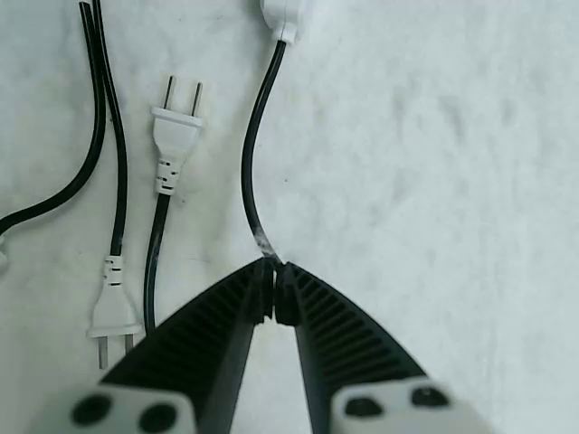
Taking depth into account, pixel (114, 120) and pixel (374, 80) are 12.2 cm apart.
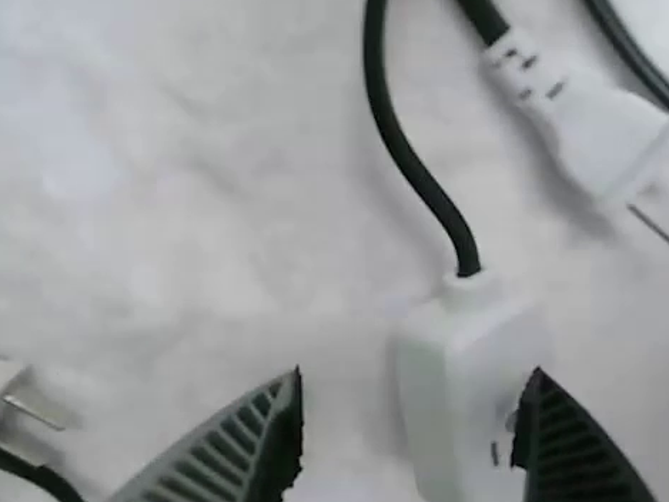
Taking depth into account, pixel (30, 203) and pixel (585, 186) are 11.6 cm apart.
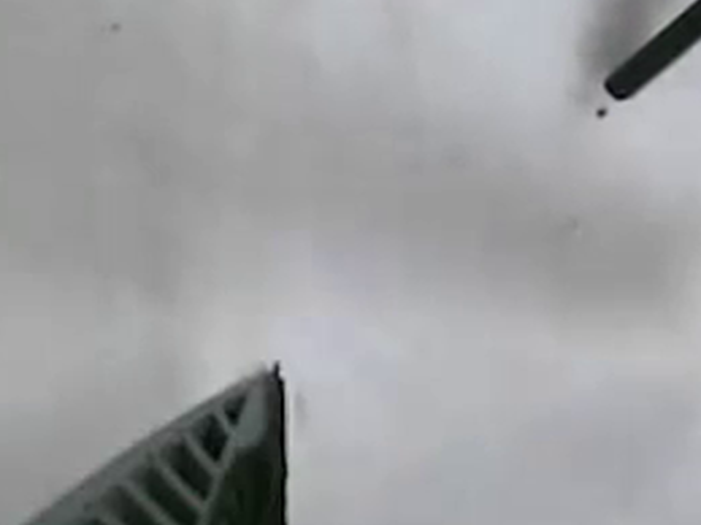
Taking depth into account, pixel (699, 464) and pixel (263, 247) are 5.7 cm apart.
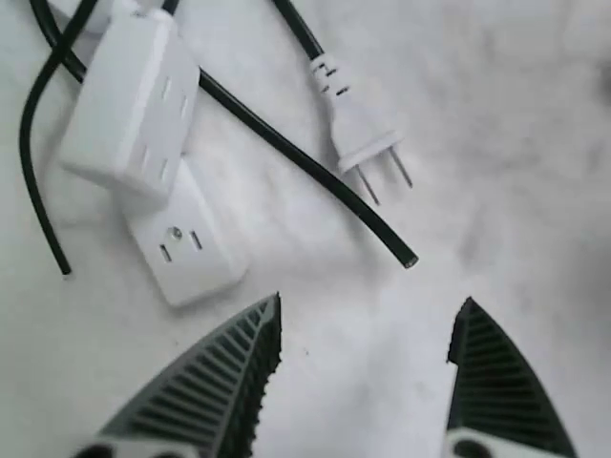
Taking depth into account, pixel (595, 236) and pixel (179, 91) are 14.2 cm apart.
